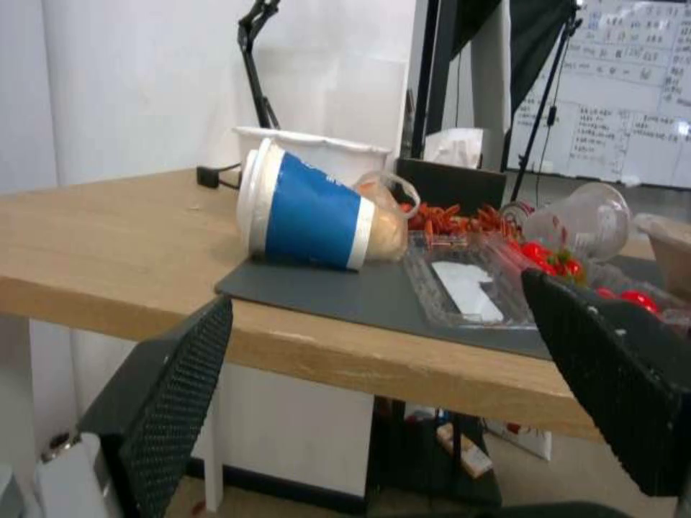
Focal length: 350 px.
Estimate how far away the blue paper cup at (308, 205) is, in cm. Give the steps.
True span ≈ 12.3 cm
Edges: (240, 193), (372, 217)
Span in the image = √((372 - 240)² + (217 - 193)²) = 134 px
Depth = focal length · true span / span in the image = 350 · 12.3 / 134 = 32.1 cm
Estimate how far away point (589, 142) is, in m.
2.34
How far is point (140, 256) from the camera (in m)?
0.32
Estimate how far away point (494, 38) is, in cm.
120.7
